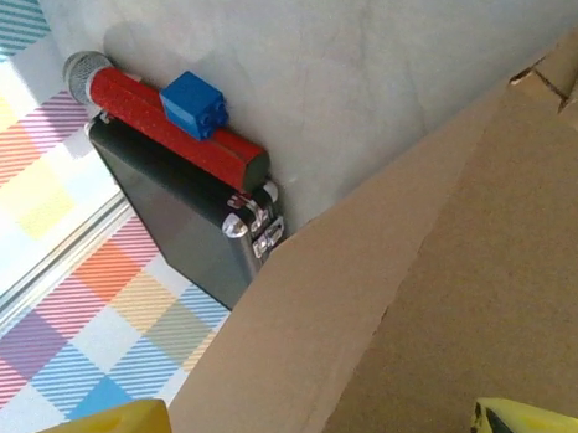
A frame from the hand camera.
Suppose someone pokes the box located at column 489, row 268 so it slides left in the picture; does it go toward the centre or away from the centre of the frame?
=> toward the centre
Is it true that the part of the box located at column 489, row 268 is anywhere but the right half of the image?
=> no
